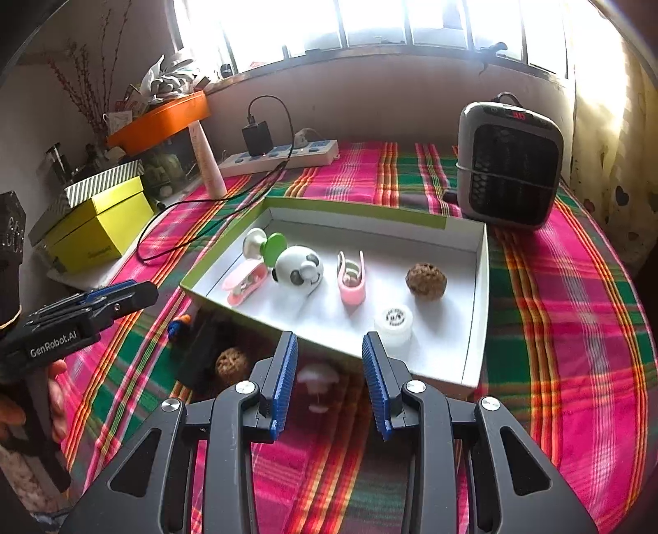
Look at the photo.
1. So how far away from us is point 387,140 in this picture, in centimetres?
49.7 centimetres
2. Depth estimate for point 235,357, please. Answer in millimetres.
161 millimetres
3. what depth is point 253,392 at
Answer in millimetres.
75 millimetres
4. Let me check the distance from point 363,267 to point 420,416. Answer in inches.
5.8 inches
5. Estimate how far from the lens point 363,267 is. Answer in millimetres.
202 millimetres
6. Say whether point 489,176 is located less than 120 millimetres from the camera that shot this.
No
